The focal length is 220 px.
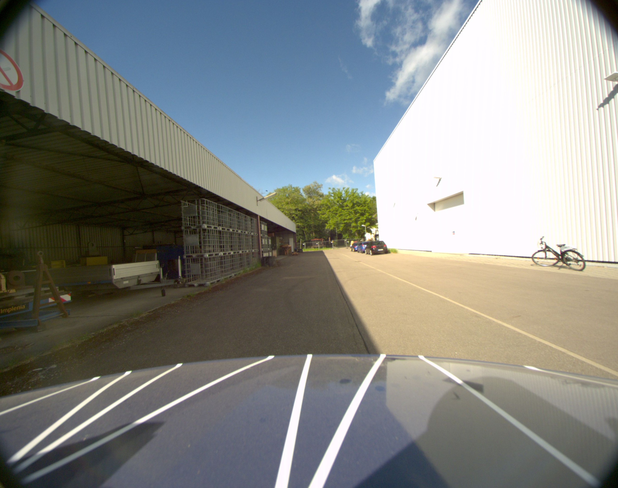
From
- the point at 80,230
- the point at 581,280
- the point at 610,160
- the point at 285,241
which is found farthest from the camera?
the point at 285,241

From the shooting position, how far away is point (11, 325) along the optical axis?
3.91 m

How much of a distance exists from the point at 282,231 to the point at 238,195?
101ft

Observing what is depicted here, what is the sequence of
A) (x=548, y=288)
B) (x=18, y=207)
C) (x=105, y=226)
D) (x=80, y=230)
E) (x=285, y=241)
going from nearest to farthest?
(x=548, y=288)
(x=18, y=207)
(x=80, y=230)
(x=105, y=226)
(x=285, y=241)

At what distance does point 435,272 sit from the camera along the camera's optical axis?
9.92 metres

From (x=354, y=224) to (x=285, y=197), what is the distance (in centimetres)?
1950

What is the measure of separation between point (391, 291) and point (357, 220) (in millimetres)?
47198

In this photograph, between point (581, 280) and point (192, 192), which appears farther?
point (192, 192)

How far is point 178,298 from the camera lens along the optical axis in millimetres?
7326

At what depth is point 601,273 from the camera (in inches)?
274

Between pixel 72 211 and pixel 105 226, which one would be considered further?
pixel 105 226

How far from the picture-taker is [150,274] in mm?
7607

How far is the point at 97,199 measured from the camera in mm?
12269

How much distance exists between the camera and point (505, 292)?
20.1 feet

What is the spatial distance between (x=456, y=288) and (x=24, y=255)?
20.6 metres

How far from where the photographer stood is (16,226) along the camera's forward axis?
44.4 feet

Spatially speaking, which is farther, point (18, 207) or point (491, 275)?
point (18, 207)

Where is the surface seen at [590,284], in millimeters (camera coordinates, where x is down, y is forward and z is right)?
(1059, 6100, 7879)

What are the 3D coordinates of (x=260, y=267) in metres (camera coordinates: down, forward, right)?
(1.48, 15.14, -3.50)

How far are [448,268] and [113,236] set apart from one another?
26.6 m

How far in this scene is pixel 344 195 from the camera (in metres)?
53.5

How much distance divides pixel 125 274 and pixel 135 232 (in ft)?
65.7

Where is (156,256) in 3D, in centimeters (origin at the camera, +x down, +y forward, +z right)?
(49, 1068, -757)
